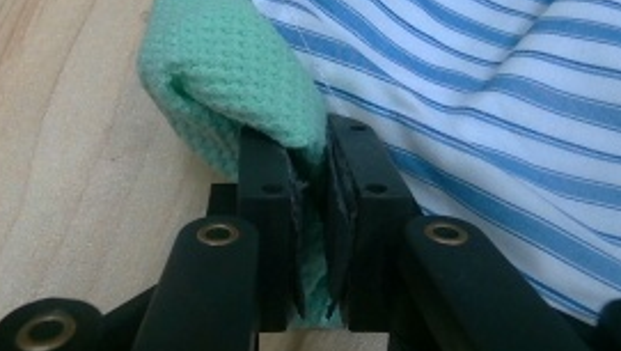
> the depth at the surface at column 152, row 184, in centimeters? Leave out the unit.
11.3
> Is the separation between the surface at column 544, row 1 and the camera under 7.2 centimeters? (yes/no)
No.
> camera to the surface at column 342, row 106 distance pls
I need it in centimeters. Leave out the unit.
10.4
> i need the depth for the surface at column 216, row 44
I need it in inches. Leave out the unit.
3.5
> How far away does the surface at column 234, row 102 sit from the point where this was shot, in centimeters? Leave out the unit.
8.7
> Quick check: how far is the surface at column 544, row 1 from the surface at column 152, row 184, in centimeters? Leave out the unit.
10.2
